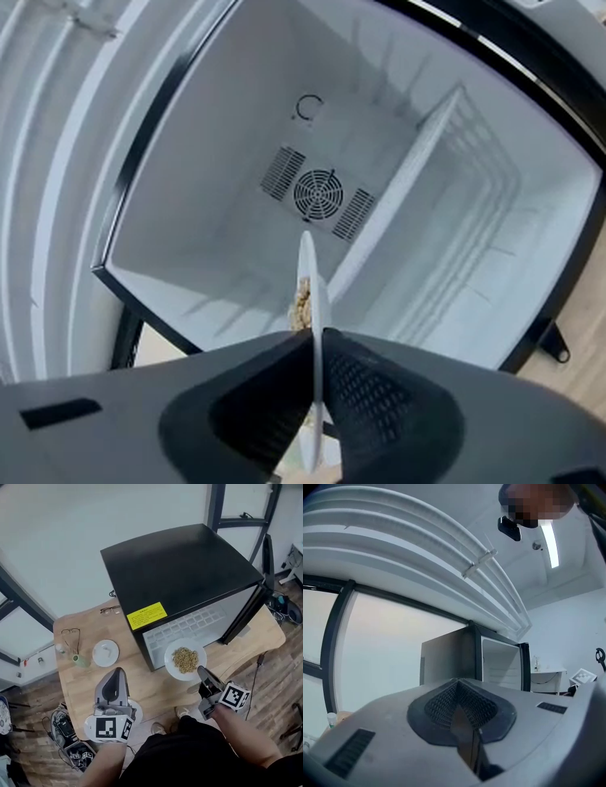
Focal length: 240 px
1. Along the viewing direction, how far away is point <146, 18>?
About 0.632 metres.
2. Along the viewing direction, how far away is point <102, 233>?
About 0.241 metres.
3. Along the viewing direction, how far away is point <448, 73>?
About 0.181 metres.
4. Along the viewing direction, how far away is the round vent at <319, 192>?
About 0.397 metres.
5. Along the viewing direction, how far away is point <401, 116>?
About 0.326 metres.
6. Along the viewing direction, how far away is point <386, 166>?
About 0.373 metres.
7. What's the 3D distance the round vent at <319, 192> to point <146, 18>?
About 1.030 metres.
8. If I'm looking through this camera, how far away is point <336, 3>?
About 0.170 metres.
